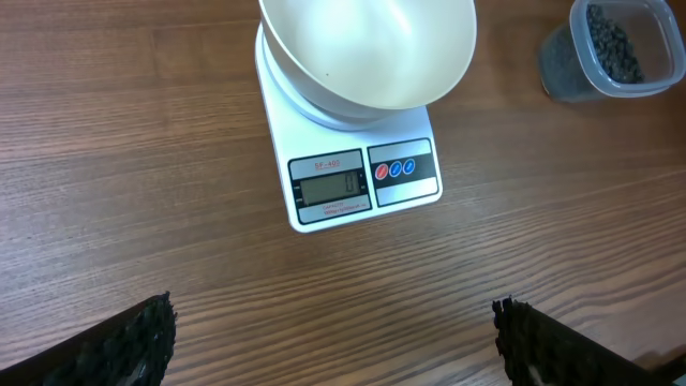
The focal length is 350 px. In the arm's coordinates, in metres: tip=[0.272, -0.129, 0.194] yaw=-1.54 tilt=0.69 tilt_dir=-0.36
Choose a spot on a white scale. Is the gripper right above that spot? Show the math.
White scale: pixel (360, 175)
Where the gripper would land: (267, 275)
Error right in the picture ≈ 0.075 m
Error up in the picture ≈ 0.087 m
Picture right, in the arm's axes = (cos(yaw), sin(yaw)) = (cos(-1.54), sin(-1.54)) = (0.031, -1.000)
Picture up, in the arm's axes = (-sin(yaw), cos(yaw)) = (1.000, 0.031)
Move = error right × picture right + error up × picture up = 0.075 × (0.031, -1.000) + 0.087 × (1.000, 0.031) = (0.089, -0.072) m
Target = tip + move = (0.272, -0.129) + (0.089, -0.072) = (0.361, -0.201) m
Distance to move = √(0.089² + (-0.072)²) = 0.114 m
Lined up (within 0.02 m)? 0.114 ≥ 0.02, so no
